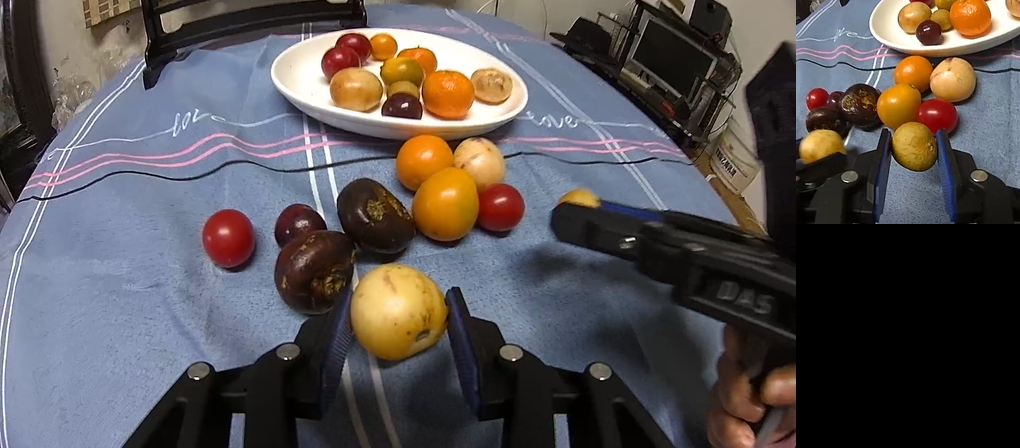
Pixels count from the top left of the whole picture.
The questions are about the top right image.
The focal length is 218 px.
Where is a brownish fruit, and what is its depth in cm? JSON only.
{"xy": [914, 146], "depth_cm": 10.8}
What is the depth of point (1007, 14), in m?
0.243
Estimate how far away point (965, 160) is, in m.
0.091
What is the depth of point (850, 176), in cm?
7.7
